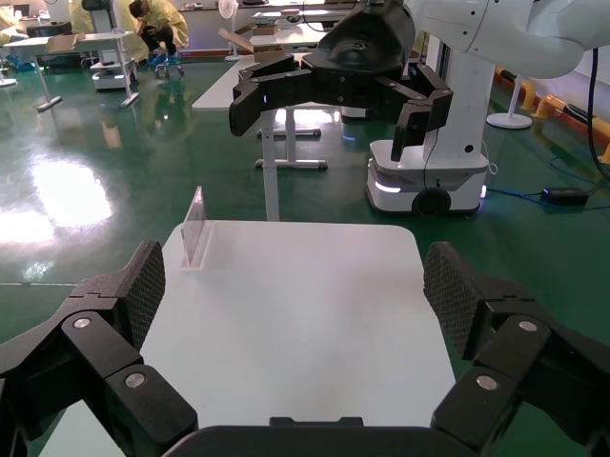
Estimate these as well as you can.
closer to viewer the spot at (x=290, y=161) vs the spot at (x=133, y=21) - the spot at (x=290, y=161)
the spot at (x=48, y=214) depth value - 6.5 ft
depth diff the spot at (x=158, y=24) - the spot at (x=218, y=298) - 10.1 ft
